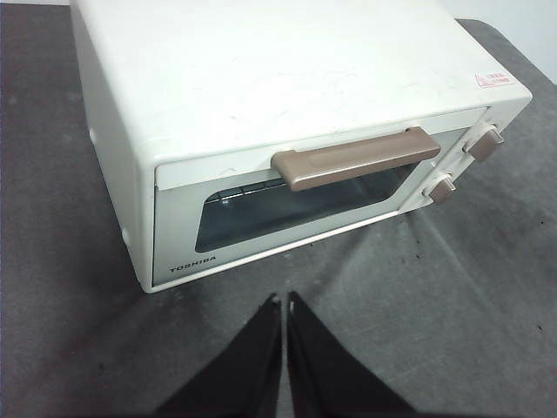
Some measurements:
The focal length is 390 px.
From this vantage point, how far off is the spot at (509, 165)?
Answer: 67.0 centimeters
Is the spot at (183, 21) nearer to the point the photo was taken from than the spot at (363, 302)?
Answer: Yes
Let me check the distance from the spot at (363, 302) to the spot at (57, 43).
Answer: 52.9 centimeters
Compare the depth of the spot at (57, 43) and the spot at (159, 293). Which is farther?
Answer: The spot at (57, 43)
